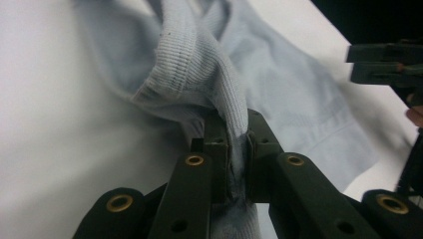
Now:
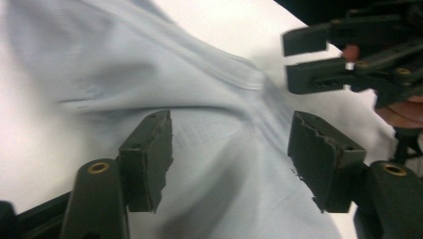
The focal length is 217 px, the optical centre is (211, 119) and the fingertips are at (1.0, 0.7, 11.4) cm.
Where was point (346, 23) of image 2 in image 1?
[399, 46]
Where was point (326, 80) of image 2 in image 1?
[382, 74]
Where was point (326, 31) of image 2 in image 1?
[382, 49]
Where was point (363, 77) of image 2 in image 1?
[408, 76]
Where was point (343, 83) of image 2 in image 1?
[393, 79]
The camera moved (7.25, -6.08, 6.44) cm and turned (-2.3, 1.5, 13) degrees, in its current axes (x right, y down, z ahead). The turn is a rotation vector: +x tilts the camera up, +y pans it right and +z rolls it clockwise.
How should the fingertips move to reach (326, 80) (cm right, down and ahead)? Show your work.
In image 1: (382, 74)
Lens distortion: small
Without the rotation = (382, 74) rotated by (2.3, -1.5, -13) degrees = (360, 29)
Parallax in y = 29 - 80 = -51 px
Pixels from centre = 29 - 119 = -90 px
Depth = (focal length * move down - pixels from centre * move ahead) / parallax = (217 * (-6.08) - (-90) * 6.44) / (-51) = (-1319.36 - (-579.6)) / (-51) = -739.76 / (-51) = 14.5 cm
Right of the camera = (x - centre x) * depth / focal length = (326 - 211) * 14.5 / 217 = 7.7 cm
Down from the camera = (y - centre y) * depth / focal length = (80 - 119) * 14.5 / 217 = -2.6 cm
Offset = (right, down, depth) - fingertips = (7.7, -2.6, 14.5) - (1.0, 0.7, 11.4) = (6.7, -3.3, 3.1) cm
If I closed now, would that point be between the fingertips? no
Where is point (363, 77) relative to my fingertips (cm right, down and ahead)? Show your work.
In image 1: (408, 76)
Lens distortion: small
Without the rotation = (408, 76) rotated by (2.3, -1.5, -13) degrees = (385, 26)
Parallax in y = 26 - 77 = -51 px
Pixels from centre = 26 - 119 = -93 px
Depth = (focal length * move down - pixels from centre * move ahead) / parallax = (217 * (-6.08) - (-93) * 6.44) / (-51) = (-1319.36 - (-598.92)) / (-51) = -720.44 / (-51) = 14.1 cm
Right of the camera = (x - centre x) * depth / focal length = (363 - 211) * 14.1 / 217 = 9.9 cm
Down from the camera = (y - centre y) * depth / focal length = (77 - 119) * 14.1 / 217 = -2.7 cm
Offset = (right, down, depth) - fingertips = (9.9, -2.7, 14.1) - (1.0, 0.7, 11.4) = (8.9, -3.4, 2.7) cm
If I closed now, would that point be between the fingertips? no
